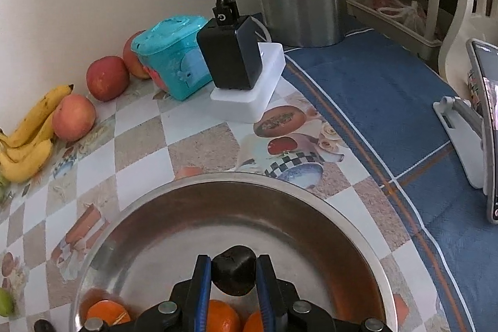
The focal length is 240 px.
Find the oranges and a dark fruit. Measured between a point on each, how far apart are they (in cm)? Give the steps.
Oranges: pixel (219, 325), depth ≈ 12.9 cm
Dark fruit: pixel (233, 270), depth ≈ 11.8 cm
Gap in the image plane ≈ 3.9 cm
Depth gap = 12.9 − 11.8 = 1.1 cm
Distance = √(gap in the image plane² + depth gap²) = √(3.9² + 1.1²) = 4.1 cm
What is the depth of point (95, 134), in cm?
29.4
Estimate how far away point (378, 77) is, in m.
0.217
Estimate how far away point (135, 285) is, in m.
0.181
